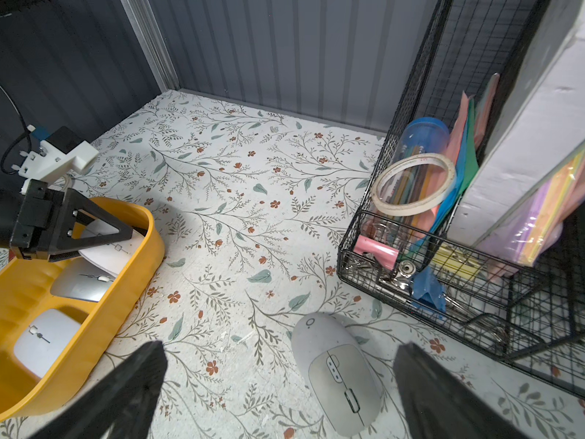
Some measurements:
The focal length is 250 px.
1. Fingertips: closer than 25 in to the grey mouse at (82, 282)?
Yes.
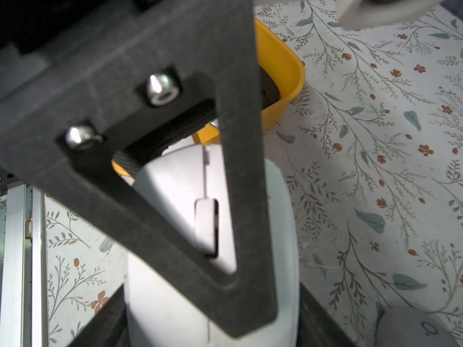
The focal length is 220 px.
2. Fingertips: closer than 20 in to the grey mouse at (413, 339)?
Yes.
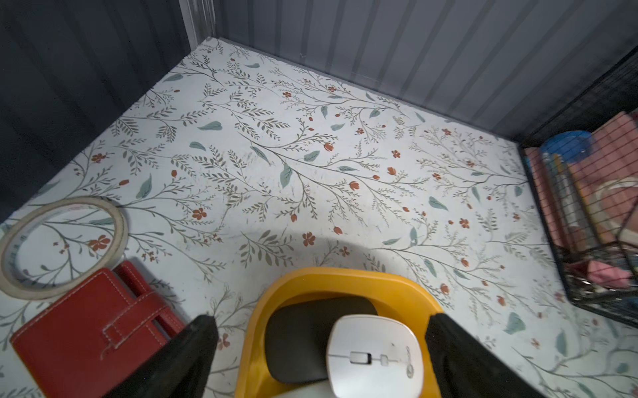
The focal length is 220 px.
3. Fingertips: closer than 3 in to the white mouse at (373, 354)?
No.
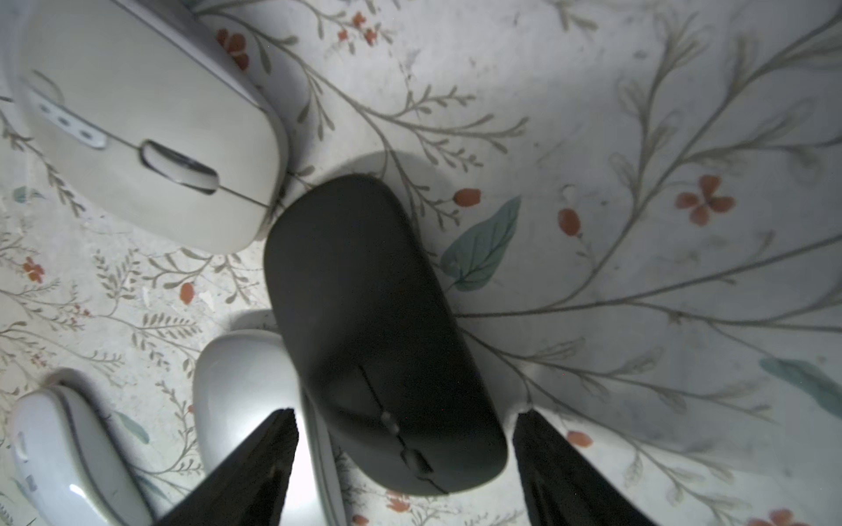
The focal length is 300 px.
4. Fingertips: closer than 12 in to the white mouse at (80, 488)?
Yes.
